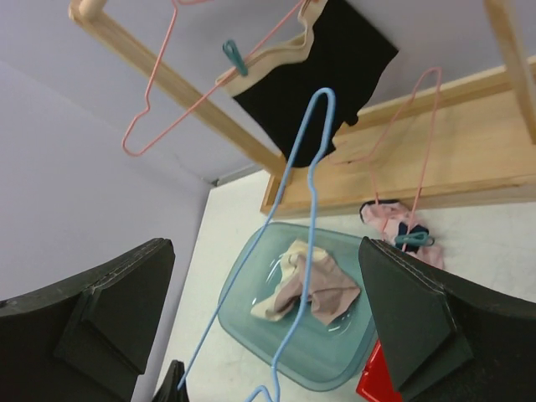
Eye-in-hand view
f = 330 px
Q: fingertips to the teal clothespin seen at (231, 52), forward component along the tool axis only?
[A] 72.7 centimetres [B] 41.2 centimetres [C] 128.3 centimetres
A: [B] 41.2 centimetres
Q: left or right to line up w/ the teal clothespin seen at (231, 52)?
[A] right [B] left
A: [B] left
